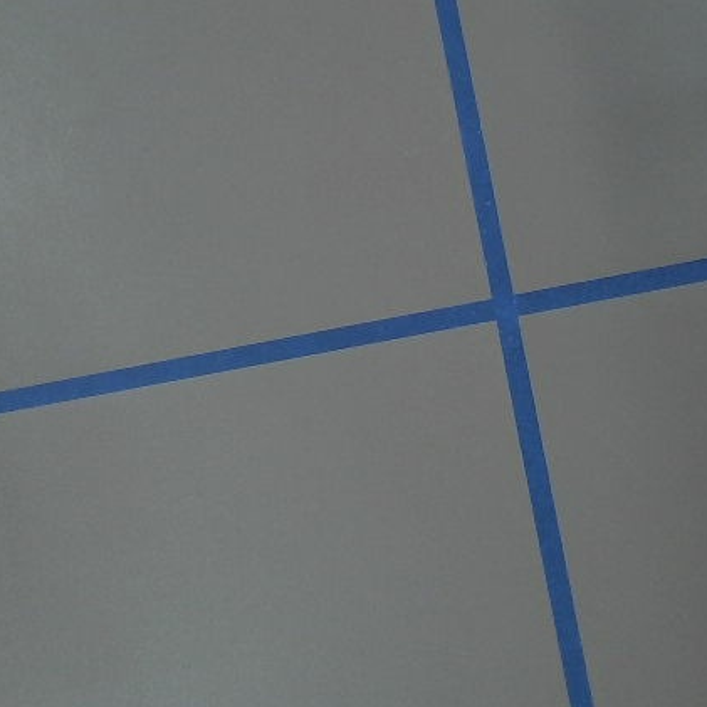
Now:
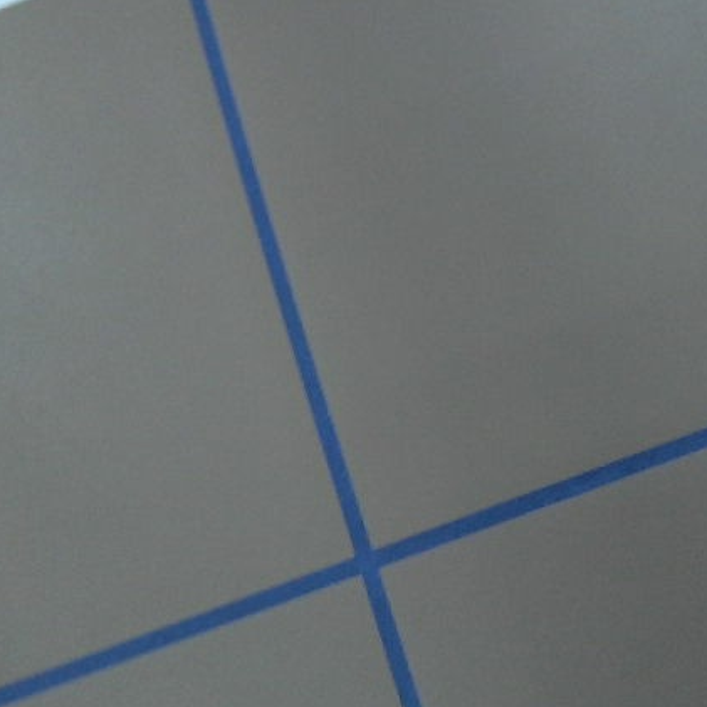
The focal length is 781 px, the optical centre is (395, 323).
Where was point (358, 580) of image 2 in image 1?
[492, 324]
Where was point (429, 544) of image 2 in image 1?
[582, 298]
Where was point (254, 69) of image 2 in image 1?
out of view
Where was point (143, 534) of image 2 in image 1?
[240, 236]
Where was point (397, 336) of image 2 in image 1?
[583, 46]
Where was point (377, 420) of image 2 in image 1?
[542, 144]
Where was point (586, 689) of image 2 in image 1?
out of view
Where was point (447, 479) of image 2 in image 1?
[617, 226]
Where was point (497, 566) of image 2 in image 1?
[660, 335]
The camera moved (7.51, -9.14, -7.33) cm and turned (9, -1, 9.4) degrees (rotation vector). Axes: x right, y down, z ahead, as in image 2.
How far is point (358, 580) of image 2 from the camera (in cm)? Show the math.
Match in image 1: (492, 324)
Lens distortion: small
Without the rotation = (492, 324) rotated by (-9, 1, -9.4) degrees = (516, 430)
Parallax in x = 516 - 358 = 158 px
Pixels from centre = 516 - 395 = 121 px
Depth = (focal length * move right - pixels from centre * move ahead) / parallax = (781 * 7.51 - 121 * (-7.33)) / 158 = (5865.31 - (-886.93)) / 158 = 6752.24 / 158 = 42.7 cm
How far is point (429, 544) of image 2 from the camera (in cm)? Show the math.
Match in image 1: (582, 298)
Lens distortion: small
Without the rotation = (582, 298) rotated by (-9, 1, -9.4) degrees = (601, 389)
Parallax in x = 601 - 429 = 172 px
Pixels from centre = 601 - 395 = 206 px
Depth = (focal length * move right - pixels from centre * move ahead) / parallax = (781 * 7.51 - 206 * (-7.33)) / 172 = (5865.31 - (-1509.98)) / 172 = 7375.29 / 172 = 42.9 cm
